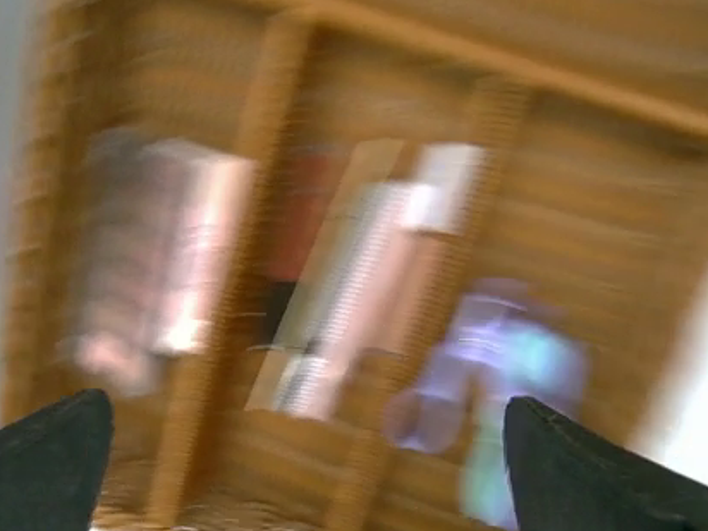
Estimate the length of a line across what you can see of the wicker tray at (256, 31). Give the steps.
Real size ≈ 29.1 cm
Edge pixels: (44, 20), (687, 310)
Apparent size = √((687 − 44)² + (310 − 20)²) = 705 px
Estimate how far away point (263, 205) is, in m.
0.33
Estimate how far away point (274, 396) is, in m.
0.36
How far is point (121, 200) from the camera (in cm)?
33.5
